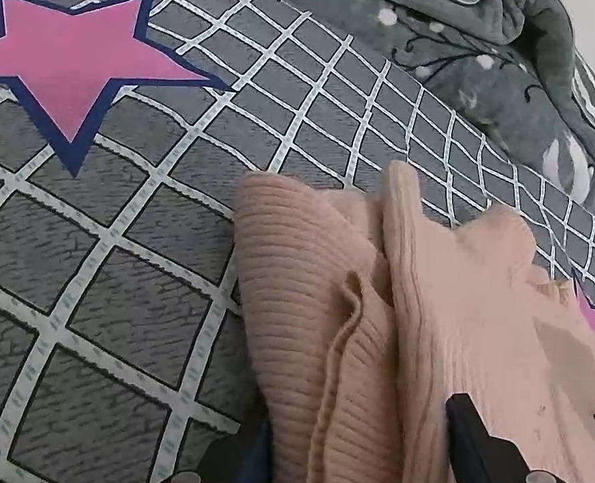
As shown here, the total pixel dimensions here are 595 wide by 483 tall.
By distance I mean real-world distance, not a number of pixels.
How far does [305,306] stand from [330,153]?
0.485 ft

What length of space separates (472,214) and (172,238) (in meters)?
0.24

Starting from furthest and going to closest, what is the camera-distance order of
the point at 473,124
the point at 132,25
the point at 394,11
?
the point at 473,124 > the point at 394,11 > the point at 132,25

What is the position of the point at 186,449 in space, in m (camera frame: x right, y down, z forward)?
(-0.031, 0.053, 0.096)

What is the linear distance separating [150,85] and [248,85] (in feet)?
0.23

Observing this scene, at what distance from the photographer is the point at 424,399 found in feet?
0.32

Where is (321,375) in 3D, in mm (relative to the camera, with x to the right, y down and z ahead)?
(6, 35, 102)

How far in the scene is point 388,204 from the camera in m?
0.17

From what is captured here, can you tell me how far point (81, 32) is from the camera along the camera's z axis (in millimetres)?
189

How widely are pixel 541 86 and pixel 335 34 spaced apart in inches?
9.92

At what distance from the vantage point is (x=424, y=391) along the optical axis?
0.10 meters

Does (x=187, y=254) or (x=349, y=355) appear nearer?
(x=349, y=355)

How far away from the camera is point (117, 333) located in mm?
106

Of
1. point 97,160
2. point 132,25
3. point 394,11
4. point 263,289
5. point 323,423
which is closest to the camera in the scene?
point 323,423

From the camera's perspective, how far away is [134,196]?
0.460 feet

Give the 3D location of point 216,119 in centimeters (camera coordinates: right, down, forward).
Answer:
(-4.2, -6.2, 20.0)

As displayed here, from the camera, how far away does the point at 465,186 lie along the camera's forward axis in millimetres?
319

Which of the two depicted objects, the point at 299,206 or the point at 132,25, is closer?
the point at 299,206

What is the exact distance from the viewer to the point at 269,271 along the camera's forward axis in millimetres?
122

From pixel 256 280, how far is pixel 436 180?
220mm

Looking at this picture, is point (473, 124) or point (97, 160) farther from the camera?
point (473, 124)

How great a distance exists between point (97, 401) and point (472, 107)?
1.367ft

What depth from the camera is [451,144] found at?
0.35 meters
